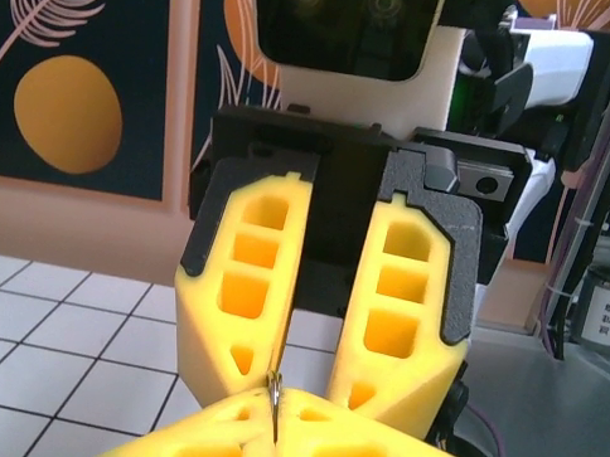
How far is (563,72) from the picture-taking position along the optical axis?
1.288 ft

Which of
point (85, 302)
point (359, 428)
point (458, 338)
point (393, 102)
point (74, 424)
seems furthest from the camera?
point (85, 302)

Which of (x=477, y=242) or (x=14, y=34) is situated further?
(x=14, y=34)

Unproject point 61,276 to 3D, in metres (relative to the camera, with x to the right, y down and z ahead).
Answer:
(-0.371, 0.073, 0.729)

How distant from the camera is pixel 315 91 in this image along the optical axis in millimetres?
155

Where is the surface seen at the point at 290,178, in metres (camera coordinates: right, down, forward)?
(-0.004, -0.013, 0.133)

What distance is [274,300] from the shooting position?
0.362ft

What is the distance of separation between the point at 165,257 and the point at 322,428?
0.769 meters

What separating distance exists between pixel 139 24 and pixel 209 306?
0.688m

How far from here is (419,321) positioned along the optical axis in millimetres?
110

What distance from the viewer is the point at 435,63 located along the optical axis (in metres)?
0.140

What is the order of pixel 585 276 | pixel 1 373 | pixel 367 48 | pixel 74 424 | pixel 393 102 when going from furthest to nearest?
1. pixel 585 276
2. pixel 1 373
3. pixel 74 424
4. pixel 393 102
5. pixel 367 48

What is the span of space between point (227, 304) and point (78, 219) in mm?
769

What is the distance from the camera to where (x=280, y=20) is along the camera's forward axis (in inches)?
5.05

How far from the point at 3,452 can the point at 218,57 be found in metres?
0.543

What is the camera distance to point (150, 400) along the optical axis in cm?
52.5

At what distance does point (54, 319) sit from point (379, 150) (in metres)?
0.614

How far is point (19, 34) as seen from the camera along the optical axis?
0.701 m

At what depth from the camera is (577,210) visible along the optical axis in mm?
709

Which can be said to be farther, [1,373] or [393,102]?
[1,373]

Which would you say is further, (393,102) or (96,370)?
(96,370)

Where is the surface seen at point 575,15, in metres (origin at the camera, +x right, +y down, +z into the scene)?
(0.342, -0.270, 0.660)

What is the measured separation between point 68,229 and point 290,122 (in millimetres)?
765
